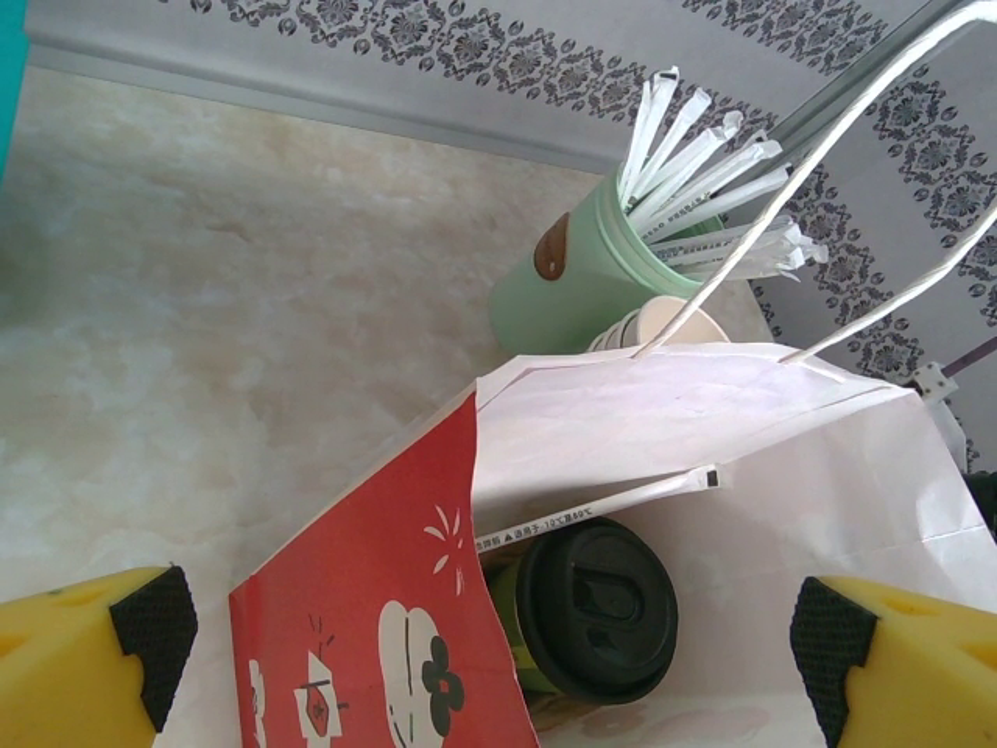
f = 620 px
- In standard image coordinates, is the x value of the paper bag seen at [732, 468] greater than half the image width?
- Yes.
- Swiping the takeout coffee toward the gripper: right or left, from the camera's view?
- Left.
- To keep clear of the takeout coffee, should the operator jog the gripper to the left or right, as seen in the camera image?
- Left.
